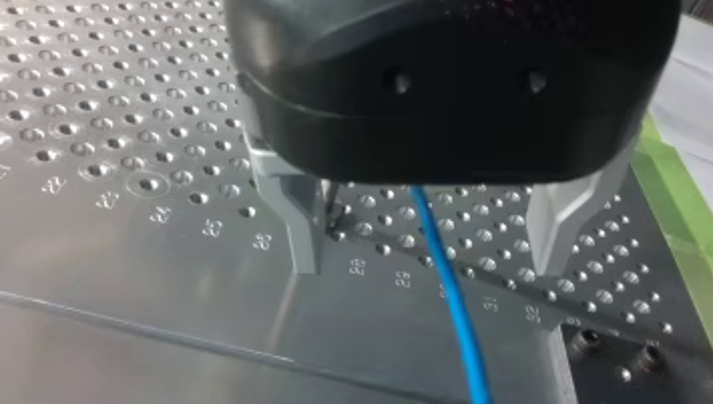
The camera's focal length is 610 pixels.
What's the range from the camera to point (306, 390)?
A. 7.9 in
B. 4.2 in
A. 7.9 in
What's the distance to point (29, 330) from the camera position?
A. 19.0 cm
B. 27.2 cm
A. 19.0 cm
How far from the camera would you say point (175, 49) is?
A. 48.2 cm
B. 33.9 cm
B. 33.9 cm
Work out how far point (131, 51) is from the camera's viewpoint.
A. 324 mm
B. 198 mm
A. 324 mm
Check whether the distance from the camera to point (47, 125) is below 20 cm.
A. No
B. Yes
A. No
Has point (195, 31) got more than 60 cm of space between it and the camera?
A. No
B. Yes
A. No
